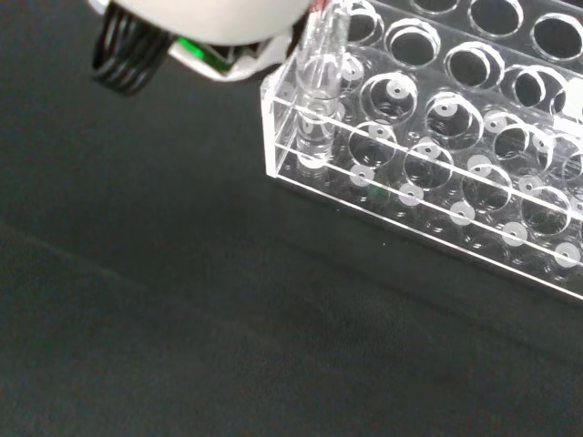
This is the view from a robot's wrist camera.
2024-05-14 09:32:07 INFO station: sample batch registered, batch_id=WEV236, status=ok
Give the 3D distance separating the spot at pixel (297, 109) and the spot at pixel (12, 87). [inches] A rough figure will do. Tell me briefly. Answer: 6 inches
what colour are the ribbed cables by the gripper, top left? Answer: black
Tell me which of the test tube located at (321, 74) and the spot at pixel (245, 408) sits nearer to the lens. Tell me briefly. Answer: Closer: the test tube located at (321, 74)
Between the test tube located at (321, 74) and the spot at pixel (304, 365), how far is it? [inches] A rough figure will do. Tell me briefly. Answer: Close to 5 inches.
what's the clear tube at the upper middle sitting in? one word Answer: rack
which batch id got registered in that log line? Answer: WEV236
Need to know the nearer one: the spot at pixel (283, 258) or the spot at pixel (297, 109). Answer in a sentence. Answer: The spot at pixel (297, 109) is closest.
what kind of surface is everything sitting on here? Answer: plain dark matte surface
